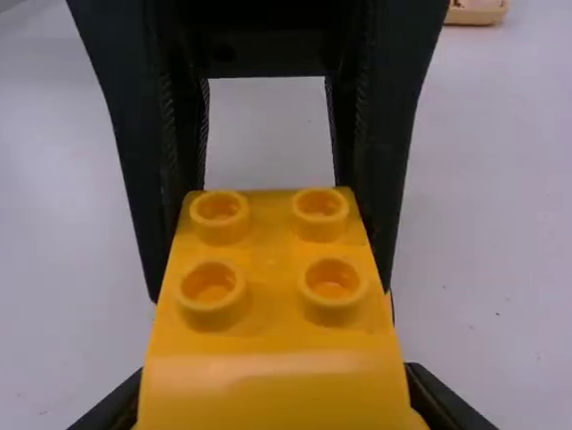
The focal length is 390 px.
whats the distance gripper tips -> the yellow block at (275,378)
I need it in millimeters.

The yellow block at (275,378) is 53 millimeters away.

